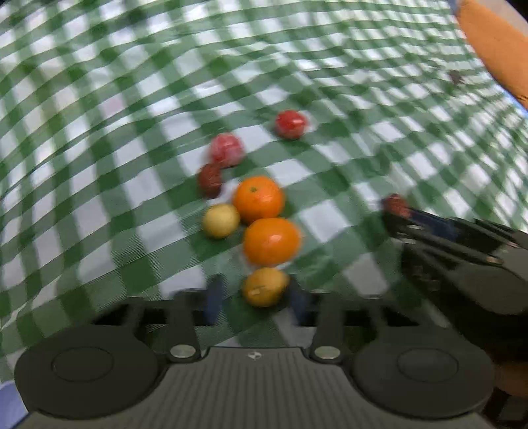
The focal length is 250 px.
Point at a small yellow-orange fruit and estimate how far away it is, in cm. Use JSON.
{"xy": [265, 286], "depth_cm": 14.6}
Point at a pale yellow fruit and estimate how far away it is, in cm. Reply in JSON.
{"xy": [220, 220], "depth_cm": 17.5}
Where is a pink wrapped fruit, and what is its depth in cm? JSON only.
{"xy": [226, 148], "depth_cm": 20.5}
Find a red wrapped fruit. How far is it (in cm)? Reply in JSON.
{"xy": [290, 123], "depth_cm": 23.1}
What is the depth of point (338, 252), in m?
0.173
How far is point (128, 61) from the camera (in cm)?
26.3
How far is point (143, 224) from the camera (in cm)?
18.7
